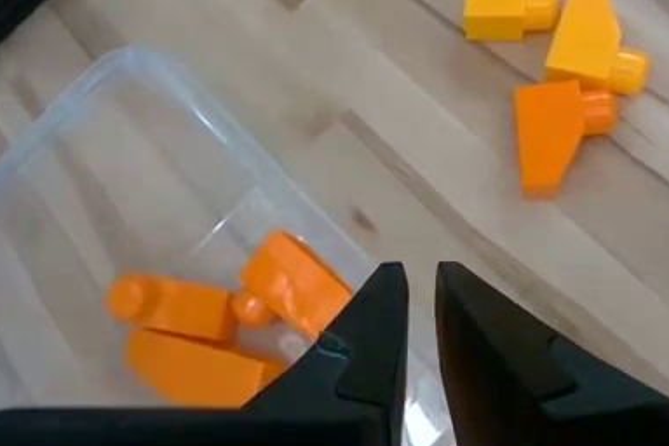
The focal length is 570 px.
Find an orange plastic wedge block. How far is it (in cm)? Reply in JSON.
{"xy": [164, 304], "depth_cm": 34.8}
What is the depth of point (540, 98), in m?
0.335
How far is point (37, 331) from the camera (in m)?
0.412
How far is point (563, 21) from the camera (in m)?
0.344
